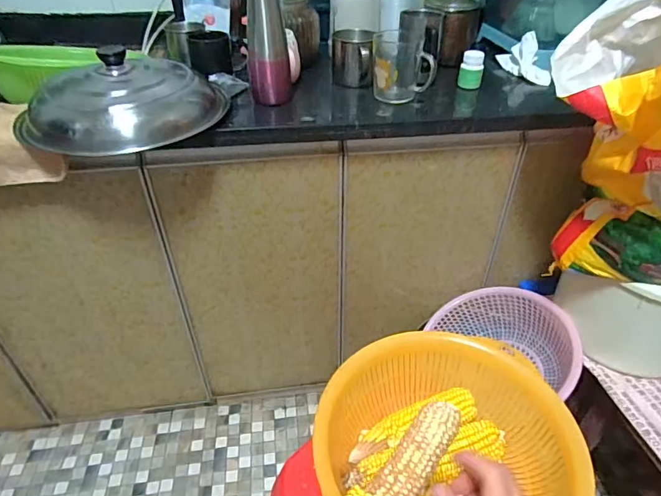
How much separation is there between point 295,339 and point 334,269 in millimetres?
238

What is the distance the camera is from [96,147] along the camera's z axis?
2.303 ft

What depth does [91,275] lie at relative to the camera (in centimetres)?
90.2

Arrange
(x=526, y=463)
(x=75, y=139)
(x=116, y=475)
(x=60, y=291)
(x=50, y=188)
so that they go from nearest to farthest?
(x=526, y=463) < (x=75, y=139) < (x=50, y=188) < (x=60, y=291) < (x=116, y=475)

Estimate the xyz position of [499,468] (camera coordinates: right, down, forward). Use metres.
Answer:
(0.120, 0.155, 0.315)

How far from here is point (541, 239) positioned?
987 millimetres

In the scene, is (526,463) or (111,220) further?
(111,220)

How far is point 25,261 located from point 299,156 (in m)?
0.555

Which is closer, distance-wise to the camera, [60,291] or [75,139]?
[75,139]

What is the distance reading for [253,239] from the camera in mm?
880

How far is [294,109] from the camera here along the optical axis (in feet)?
2.717

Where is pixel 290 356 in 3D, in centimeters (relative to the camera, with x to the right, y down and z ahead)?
(-9.9, 27.3, 113.2)

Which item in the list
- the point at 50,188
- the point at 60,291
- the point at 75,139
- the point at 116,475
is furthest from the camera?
the point at 116,475

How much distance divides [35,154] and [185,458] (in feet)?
2.525

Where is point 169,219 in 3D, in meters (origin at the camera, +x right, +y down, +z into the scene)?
(-0.296, -0.052, 0.832)

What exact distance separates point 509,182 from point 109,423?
3.658 ft

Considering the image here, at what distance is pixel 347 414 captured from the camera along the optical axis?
1.960 ft

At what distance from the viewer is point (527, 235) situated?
97.4cm

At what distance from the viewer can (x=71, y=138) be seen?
66.8cm

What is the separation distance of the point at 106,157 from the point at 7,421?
2.668ft

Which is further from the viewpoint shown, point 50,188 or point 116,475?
point 116,475

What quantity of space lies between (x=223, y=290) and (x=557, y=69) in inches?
28.46

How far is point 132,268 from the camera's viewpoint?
0.900 meters
